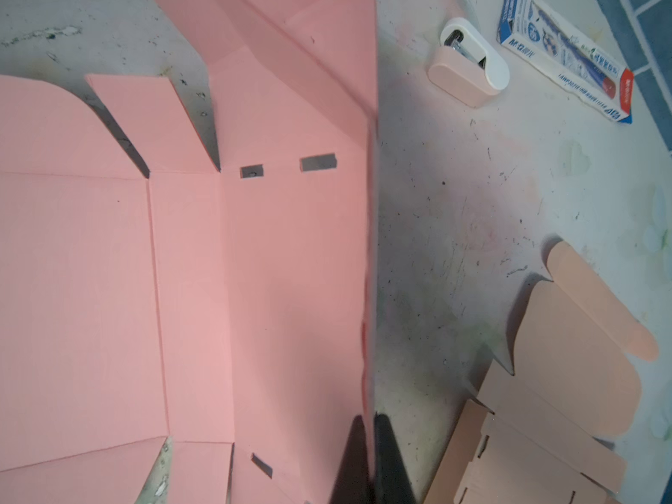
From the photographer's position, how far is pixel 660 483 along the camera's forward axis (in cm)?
32.5

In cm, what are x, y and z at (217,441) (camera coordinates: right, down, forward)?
(-7.3, 11.0, 18.5)

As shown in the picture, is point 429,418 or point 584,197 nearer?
point 429,418

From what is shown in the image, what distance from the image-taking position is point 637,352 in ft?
0.986

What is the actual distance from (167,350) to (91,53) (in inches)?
6.43

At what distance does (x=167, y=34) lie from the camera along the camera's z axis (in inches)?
7.73

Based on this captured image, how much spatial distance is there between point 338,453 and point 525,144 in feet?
1.006

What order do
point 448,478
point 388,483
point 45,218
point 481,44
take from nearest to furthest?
point 388,483 → point 45,218 → point 448,478 → point 481,44

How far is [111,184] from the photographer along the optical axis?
6.79 inches

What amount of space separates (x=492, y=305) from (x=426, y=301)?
0.239ft

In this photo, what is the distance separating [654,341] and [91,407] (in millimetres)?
526

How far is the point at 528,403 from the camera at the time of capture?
26.2 cm

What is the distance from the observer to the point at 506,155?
269 mm

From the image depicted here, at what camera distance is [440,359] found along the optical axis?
23.8 cm

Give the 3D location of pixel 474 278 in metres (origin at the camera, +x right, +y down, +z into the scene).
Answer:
(0.127, 0.023, 0.252)

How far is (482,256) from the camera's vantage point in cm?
25.5

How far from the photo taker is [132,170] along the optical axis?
0.175m

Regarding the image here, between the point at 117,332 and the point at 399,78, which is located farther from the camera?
the point at 399,78

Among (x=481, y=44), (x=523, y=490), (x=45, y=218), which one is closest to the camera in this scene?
(x=45, y=218)

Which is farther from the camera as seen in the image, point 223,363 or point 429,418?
point 429,418

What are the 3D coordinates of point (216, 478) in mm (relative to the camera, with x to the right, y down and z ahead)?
(-73, 131, 181)

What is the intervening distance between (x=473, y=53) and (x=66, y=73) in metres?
0.274

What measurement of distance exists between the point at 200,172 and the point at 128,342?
3.90 inches
